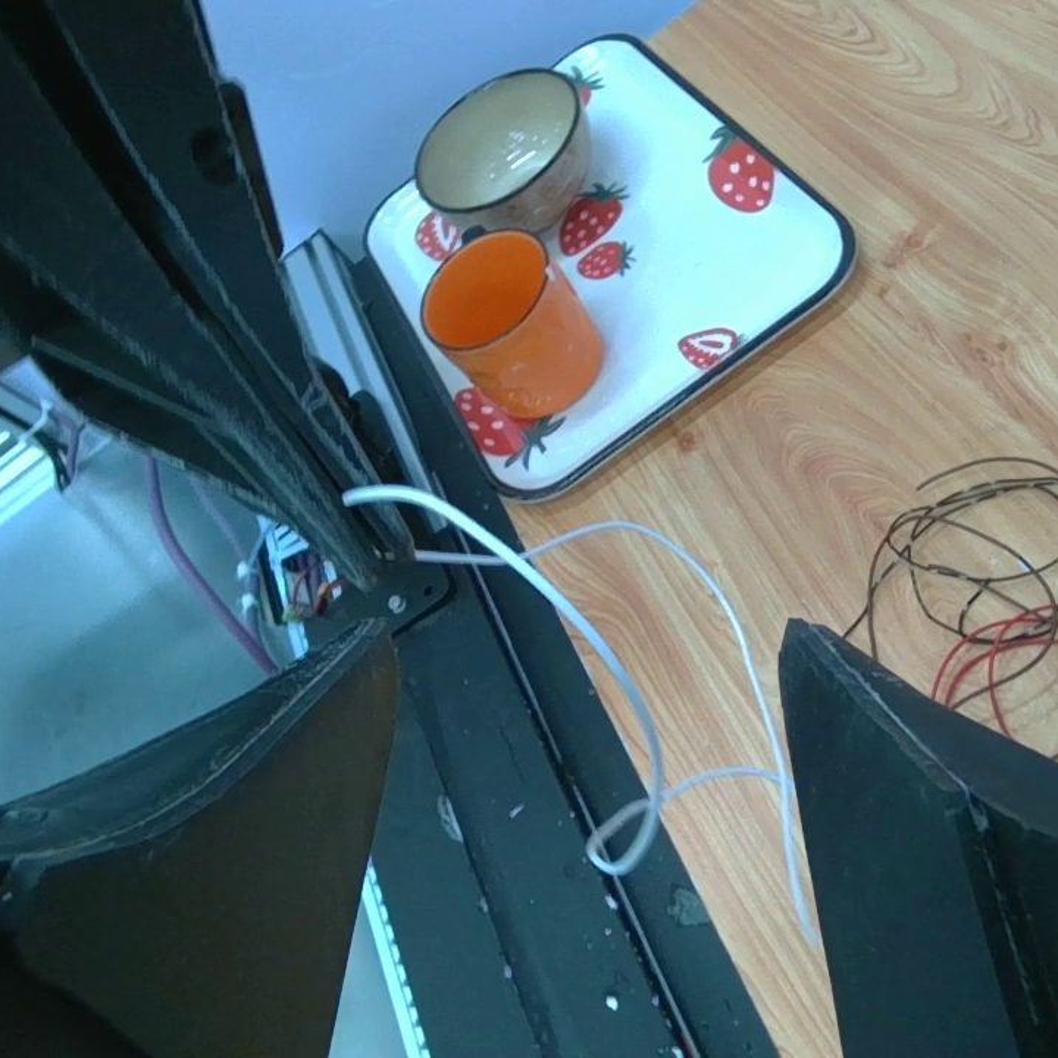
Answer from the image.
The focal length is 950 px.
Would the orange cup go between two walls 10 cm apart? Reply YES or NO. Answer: YES.
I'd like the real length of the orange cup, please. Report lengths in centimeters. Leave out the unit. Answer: 11.6
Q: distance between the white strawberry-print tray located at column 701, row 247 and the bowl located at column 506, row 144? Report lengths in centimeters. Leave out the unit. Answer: 16.3
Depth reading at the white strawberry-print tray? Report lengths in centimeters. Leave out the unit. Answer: 61.5
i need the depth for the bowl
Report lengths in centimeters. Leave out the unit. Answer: 66.0
